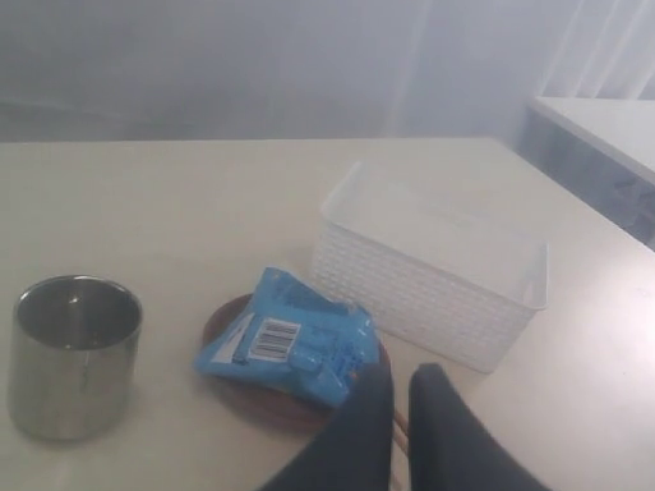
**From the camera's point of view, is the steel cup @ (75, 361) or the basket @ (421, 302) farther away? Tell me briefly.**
The basket.

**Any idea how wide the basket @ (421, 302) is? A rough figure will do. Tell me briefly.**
Roughly 8 inches.

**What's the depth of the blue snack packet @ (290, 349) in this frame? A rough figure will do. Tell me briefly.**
Estimated at 18 inches.

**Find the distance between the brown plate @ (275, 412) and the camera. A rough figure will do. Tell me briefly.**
Roughly 18 inches from the viewpoint.

